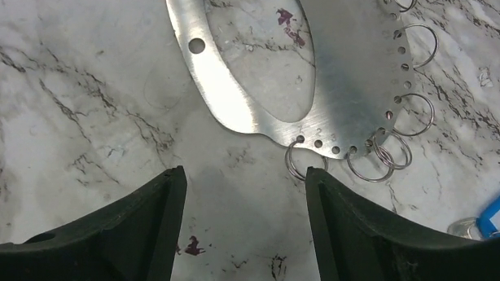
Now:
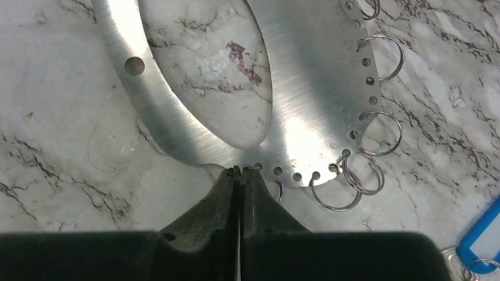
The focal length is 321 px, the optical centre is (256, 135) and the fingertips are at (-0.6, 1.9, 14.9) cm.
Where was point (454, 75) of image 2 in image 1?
[484, 57]
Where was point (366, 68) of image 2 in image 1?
[401, 55]
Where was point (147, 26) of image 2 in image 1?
out of view
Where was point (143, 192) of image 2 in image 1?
[187, 130]
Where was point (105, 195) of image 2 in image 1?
[153, 128]
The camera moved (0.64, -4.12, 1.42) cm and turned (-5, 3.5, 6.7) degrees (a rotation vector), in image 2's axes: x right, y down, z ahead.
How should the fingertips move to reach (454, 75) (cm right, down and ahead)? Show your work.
In image 1: (484, 57)
Lens distortion: small
With the camera's turn undone = (484, 57) rotated by (5, -3.5, -6.7) degrees = (450, 5)
Parallax in y = 5 - 75 = -70 px
Pixels from centre = 5 - 135 = -130 px
Depth = (focal length * move down - pixels from centre * move ahead) / parallax = (321 * (-4.12) - (-130) * 1.42) / (-70) = (-1322.52 - (-184.6)) / (-70) = -1137.92 / (-70) = 16.3 cm
Right of the camera: about 10.2 cm
Down from the camera: about -3.1 cm
From the fingertips = (right, down, depth) - fingertips = (10.2, -3.1, 16.3) - (-0.6, 1.9, 14.9) = (10.8, -5.0, 1.4) cm
Would the fingertips close on that exact spot? no
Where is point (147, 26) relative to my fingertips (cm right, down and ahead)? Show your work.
In image 1: out of view, so can't triangulate
Depth by eye: about 15.8 cm
Right of the camera = (x - centre x) * depth / focal length = (147 - 256) * 15.8 / 321 = -5.4 cm
Down from the camera = (y - centre y) * depth / focal length = (26 - 135) * 15.8 / 321 = -5.4 cm
From the fingertips = (right, down, depth) - fingertips = (-5.4, -5.4, 15.8) - (-0.6, 1.9, 14.9) = (-4.8, -7.3, 0.9) cm
Would the fingertips close on that exact spot? no
